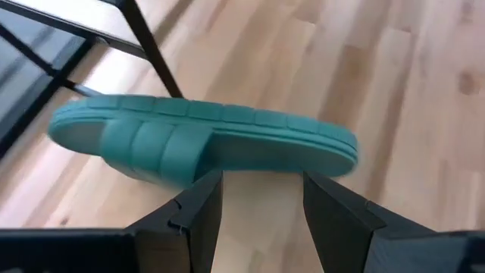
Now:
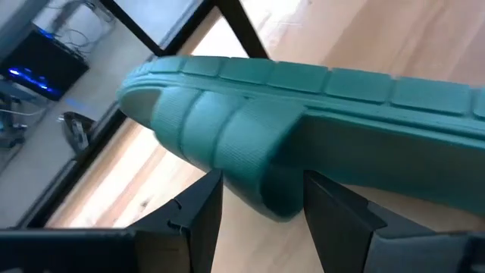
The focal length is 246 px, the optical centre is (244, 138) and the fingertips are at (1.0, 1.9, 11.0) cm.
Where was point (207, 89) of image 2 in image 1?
[146, 120]
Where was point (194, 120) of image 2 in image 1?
[140, 142]
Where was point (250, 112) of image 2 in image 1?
[179, 134]
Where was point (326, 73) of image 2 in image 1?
[221, 108]
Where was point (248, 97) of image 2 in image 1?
[176, 124]
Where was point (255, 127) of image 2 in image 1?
[185, 143]
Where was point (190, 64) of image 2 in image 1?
[127, 102]
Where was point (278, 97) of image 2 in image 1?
[195, 123]
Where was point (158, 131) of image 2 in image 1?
[106, 152]
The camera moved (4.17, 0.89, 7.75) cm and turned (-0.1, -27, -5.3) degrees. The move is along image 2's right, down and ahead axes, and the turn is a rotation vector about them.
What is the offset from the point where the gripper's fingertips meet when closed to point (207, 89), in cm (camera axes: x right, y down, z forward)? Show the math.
Match in image 1: (146, 120)
Lens distortion: small
With the camera's turn undone = (146, 120) rotated by (0.1, 27, 5.3) degrees = (269, 118)
Disparity in x = 269 - 207 = 62 px
Pixels from centre = 269 - 244 = 25 px
Depth = (focal length * move right - pixels from centre * move ahead) / disparity = (246 * 4.17 - 25 * 7.75) / 62 = (1025.82 - 193.75) / 62 = 832.07 / 62 = 13.4 cm
Right of the camera = (x - centre x) * depth / focal length = (207 - 244) * 13.4 / 246 = -2.0 cm
Down from the camera = (y - centre y) * depth / focal length = (89 - 138) * 13.4 / 246 = -2.7 cm
Offset = (right, down, depth) - fingertips = (-2.0, -2.7, 13.4) - (1.0, 1.9, 11.0) = (-3.0, -4.6, 2.4) cm
Between the fingers? no
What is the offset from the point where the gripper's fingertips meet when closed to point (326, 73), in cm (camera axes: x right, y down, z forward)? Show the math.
Match in image 1: (221, 108)
Lens distortion: small
With the camera's turn undone = (221, 108) rotated by (0.1, 27, 5.3) degrees = (345, 109)
Disparity in y = 109 - 73 = 36 px
Pixels from centre = 109 - 138 = -29 px
Depth = (focal length * move down - pixels from centre * move ahead) / disparity = (246 * 0.89 - (-29) * 7.75) / 36 = (218.94 - (-224.75)) / 36 = 443.69 / 36 = 12.3 cm
Right of the camera = (x - centre x) * depth / focal length = (326 - 244) * 12.3 / 246 = 4.1 cm
Down from the camera = (y - centre y) * depth / focal length = (73 - 138) * 12.3 / 246 = -3.2 cm
Offset = (right, down, depth) - fingertips = (4.1, -3.2, 12.3) - (1.0, 1.9, 11.0) = (3.1, -5.1, 1.3) cm
Between the fingers? no
